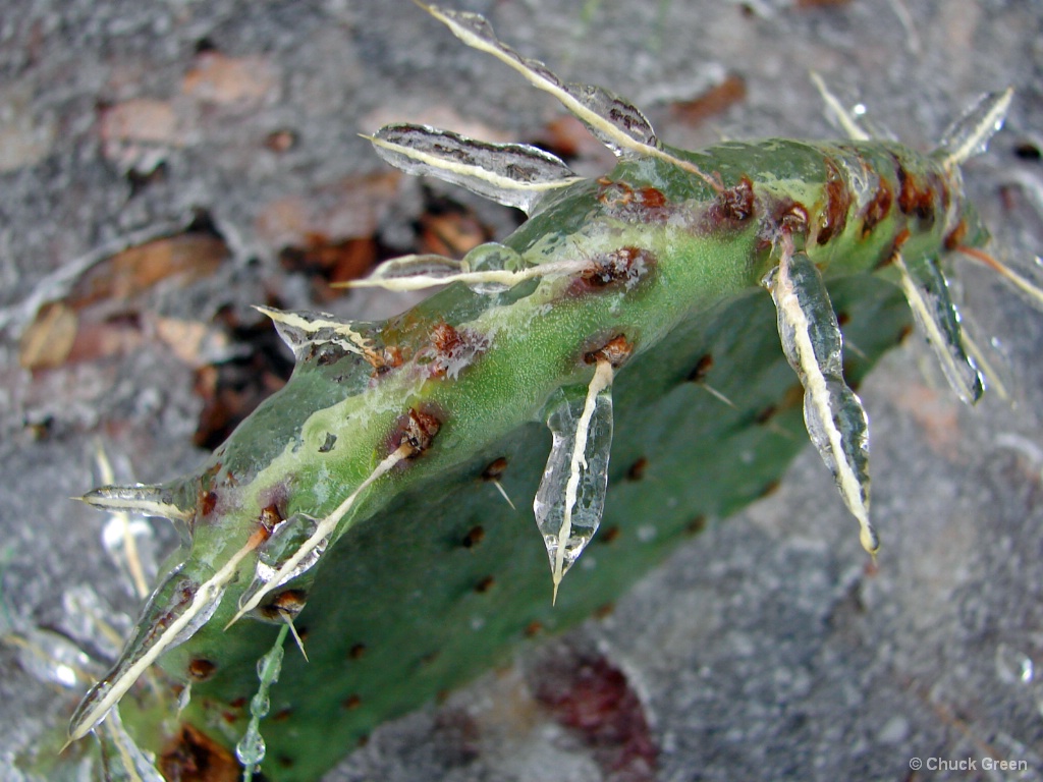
Give the depth of the long white thorn located at x=578, y=465 relative to the camera. Tell me briefly.
Answer:
I'd say 13.4 centimeters.
Please report the distance between the lens and the ice droplet hanging located at x=575, y=470. Tell me briefly.
Answer:
The depth is 13.3 centimeters.
Depth reading at the surface at x=406, y=143? Tell me briefly.
Answer:
The surface at x=406, y=143 sits about 13.7 centimeters away.
Guess how far the surface at x=821, y=168 is from the lens. Tell me briefly.
Answer:
Around 14.6 centimeters.
What is the distance between the camera and the surface at x=228, y=482? Tell me briefly.
Answer:
Approximately 14.2 centimeters.
Tell me the distance from the camera to the surface at x=268, y=432. Tell me briefly.
Answer:
Estimated at 14.2 centimeters.
distance from the surface at x=406, y=143 to the ice droplet hanging located at x=575, y=470? Tell me briefly.
Answer:
Somewhere around 3.8 centimeters.
